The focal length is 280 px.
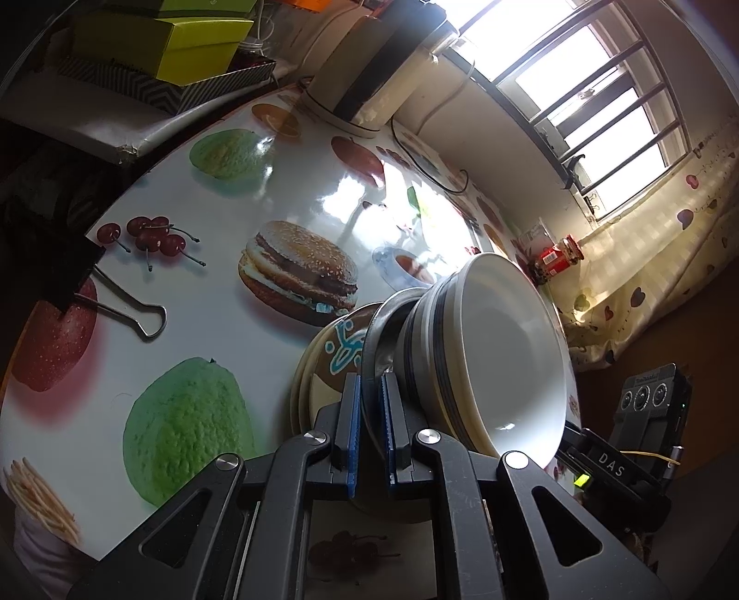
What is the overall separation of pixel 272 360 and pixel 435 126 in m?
0.625

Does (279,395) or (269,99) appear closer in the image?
(279,395)

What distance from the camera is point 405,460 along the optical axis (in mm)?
73

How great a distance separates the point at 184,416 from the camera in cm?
11.8

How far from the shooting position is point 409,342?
11.4 cm

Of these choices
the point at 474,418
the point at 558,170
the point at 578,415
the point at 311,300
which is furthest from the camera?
the point at 558,170

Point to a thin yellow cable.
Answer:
(651,454)

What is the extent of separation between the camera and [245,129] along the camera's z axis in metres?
0.235

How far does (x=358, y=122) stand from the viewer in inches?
13.61

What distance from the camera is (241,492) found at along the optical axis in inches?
2.37

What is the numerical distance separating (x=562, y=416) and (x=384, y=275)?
18.6 cm

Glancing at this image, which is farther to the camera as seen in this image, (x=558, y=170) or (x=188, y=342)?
(x=558, y=170)

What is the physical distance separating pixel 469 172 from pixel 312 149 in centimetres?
49.1

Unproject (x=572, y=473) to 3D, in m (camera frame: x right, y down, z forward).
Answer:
(0.347, 0.278, 0.327)

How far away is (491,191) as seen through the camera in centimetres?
65.3

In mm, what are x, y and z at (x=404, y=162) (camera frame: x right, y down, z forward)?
(61, -243, 420)

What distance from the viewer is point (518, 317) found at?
0.161 m

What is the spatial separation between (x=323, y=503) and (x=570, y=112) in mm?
945
